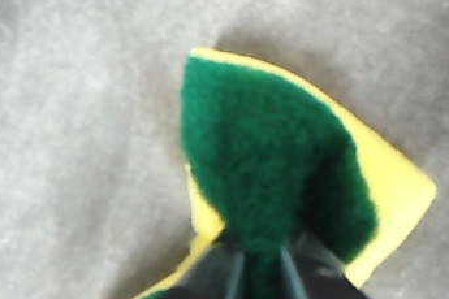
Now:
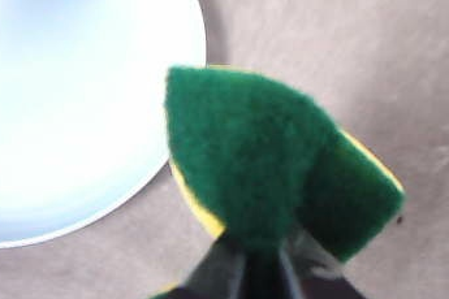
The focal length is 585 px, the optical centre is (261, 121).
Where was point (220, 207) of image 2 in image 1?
moved
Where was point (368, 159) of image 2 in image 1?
moved
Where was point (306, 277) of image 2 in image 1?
on the gripper
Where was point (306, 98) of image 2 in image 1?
moved
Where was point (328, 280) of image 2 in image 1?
on the gripper
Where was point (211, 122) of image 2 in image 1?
moved
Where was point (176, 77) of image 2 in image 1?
moved
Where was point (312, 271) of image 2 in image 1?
on the gripper
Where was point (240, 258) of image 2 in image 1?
on the gripper
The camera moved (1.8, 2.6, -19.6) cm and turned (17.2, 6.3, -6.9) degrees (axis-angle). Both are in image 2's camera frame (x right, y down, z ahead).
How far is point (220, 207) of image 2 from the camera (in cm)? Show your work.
Same point in image 1: it moved, so can't triangulate
Estimated depth ~ 12.3 cm
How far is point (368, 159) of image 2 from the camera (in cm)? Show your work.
Same point in image 1: it moved, so can't triangulate
Estimated depth ~ 14.0 cm
